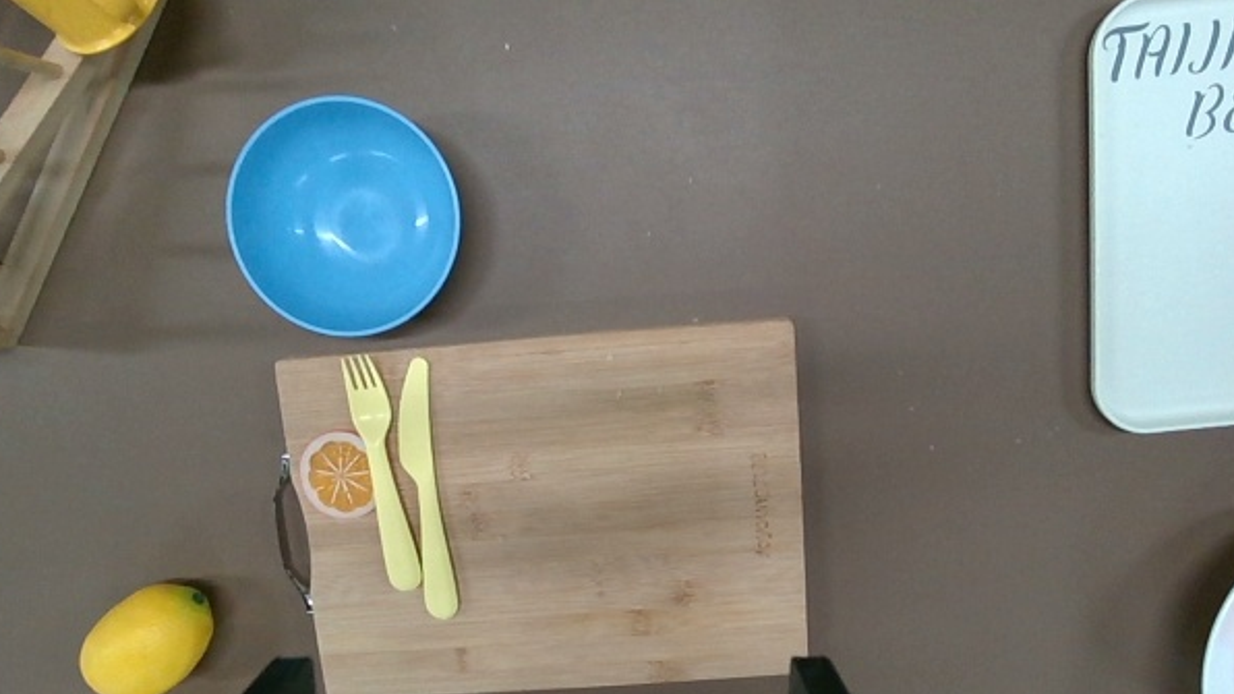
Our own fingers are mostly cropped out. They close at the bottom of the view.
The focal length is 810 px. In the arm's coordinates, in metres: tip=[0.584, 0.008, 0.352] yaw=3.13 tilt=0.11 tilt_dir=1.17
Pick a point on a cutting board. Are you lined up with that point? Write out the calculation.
Cutting board: pixel (557, 508)
Where the gripper would land: (612, 364)
Gap right in the picture ≈ -0.037 m
Gap up in the picture ≈ -0.093 m
Picture right, in the arm's axes = (cos(yaw), sin(yaw)) = (cos(3.13), sin(3.13)) = (-1.000, 0.012)
Picture up, in the arm's axes = (-sin(yaw), cos(yaw)) = (-0.012, -1.000)
Move = gap right × picture right + gap up × picture up = -0.037 × (-1.000, 0.012) + (-0.093) × (-0.012, -1.000) = (0.038, 0.093) m
New position = tip + move = (0.584, 0.008) + (0.038, 0.093) = (0.622, 0.101) m
Length of the move = √(0.038² + 0.093²) = 0.100 m
Lined up (within 0.02 m)? 0.100 ≥ 0.02, so no
